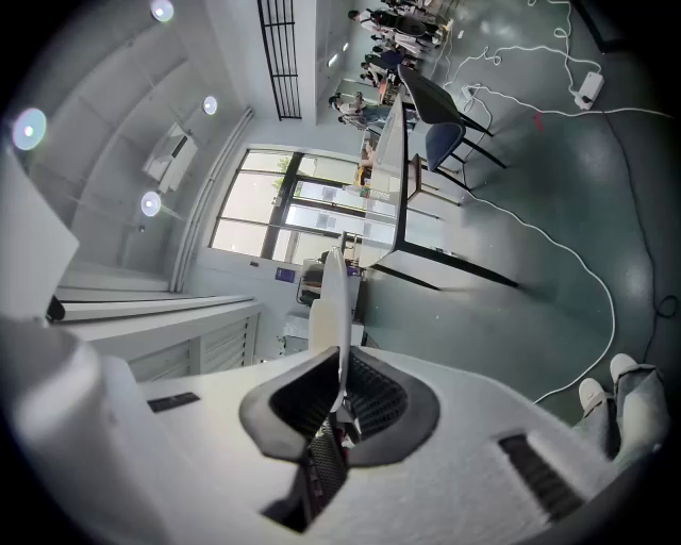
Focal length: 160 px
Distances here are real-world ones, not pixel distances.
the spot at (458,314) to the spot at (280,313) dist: 11.5 feet.
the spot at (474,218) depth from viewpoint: 3.1 feet.
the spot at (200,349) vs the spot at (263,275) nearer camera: The spot at (200,349).
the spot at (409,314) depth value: 5.5 feet.
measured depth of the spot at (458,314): 3.2 feet.
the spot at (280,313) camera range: 11.7 feet.
